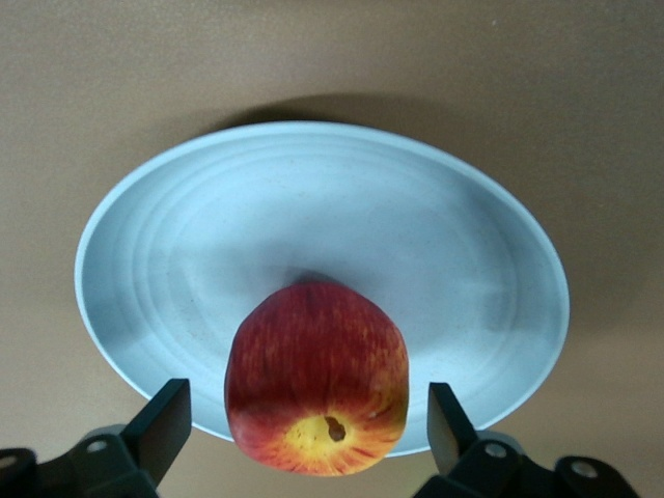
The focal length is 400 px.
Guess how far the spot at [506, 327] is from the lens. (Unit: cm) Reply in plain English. Along the camera's viewing axis, the spot at [506, 327] is 17.4 centimeters out.
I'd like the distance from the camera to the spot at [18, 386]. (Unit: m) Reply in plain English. Relative to the camera, the spot at [18, 386] sits at a depth of 0.257 meters.
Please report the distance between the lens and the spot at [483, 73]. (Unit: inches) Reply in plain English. Seen from the camera, the spot at [483, 73] lies at a depth of 4.9 inches.
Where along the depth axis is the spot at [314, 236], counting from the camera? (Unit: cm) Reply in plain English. The camera sees the spot at [314, 236] at a depth of 16.4 centimeters.
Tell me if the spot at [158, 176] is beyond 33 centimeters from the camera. no
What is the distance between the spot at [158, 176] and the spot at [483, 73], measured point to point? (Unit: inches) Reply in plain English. Measured point to point, the spot at [158, 176] and the spot at [483, 73] are 4.3 inches apart.
